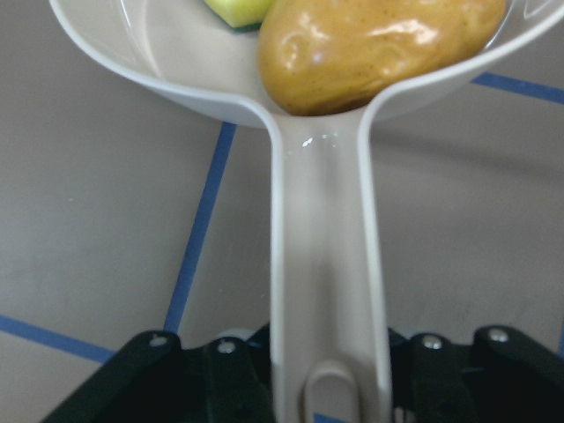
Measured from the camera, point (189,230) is 10.5 in away.
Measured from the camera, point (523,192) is 10.3 in away.
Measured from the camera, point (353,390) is 4.6 in away.
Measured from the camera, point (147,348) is 4.1 in away.
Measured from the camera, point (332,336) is 5.0 in away.
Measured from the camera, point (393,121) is 10.7 in away.
